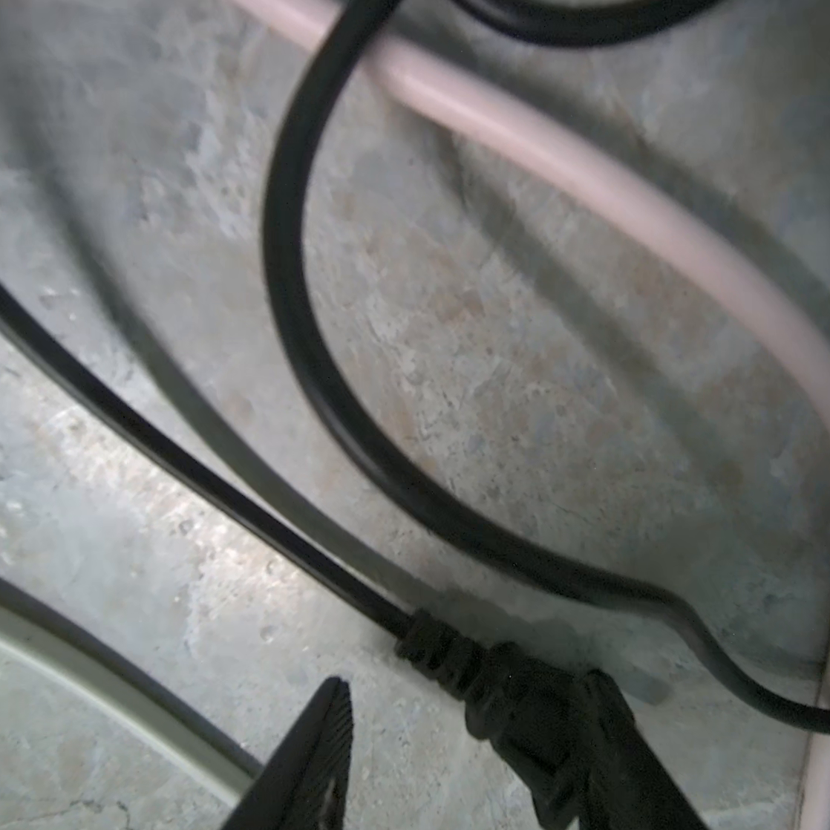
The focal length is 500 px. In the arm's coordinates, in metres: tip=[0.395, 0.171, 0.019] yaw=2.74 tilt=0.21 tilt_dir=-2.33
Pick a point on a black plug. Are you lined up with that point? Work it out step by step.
Black plug: pixel (523, 705)
Going straight down, the gripper lands at: (447, 685)
Error right in the picture ~ 0.015 m
Error up in the picture ~ -0.001 m
Picture right, in the arm's axes = (cos(yaw), sin(yaw)) = (cos(2.74), sin(2.74)) = (-0.920, 0.391)
Picture up, in the arm's axes = (-sin(yaw), cos(yaw)) = (-0.391, -0.920)
Move = error right * picture right + error up * picture up = 0.015 * (-0.920, 0.391) + (-0.001) * (-0.391, -0.920) = (-0.013, 0.007) m
Target = tip + move = (0.395, 0.171) + (-0.013, 0.007) = (0.382, 0.178) m
Length of the move = sqrt((-0.013)**2 + 0.007**2) = 0.015 m
Lined up (within 0.02 m)? 0.015 < 0.02, so yes
